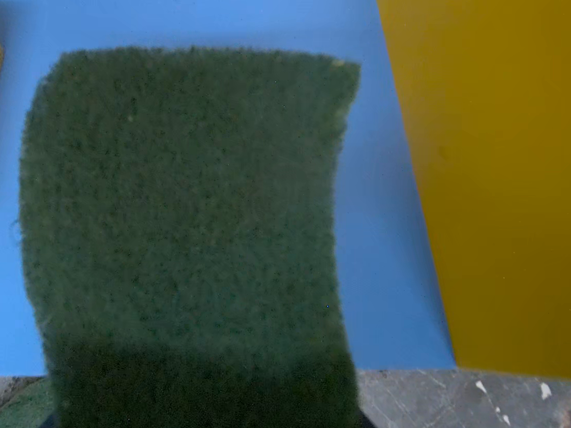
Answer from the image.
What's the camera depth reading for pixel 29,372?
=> about 0.116 m
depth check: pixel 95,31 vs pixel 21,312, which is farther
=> pixel 95,31
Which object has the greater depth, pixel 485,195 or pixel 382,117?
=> pixel 382,117
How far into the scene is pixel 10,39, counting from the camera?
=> about 0.153 m
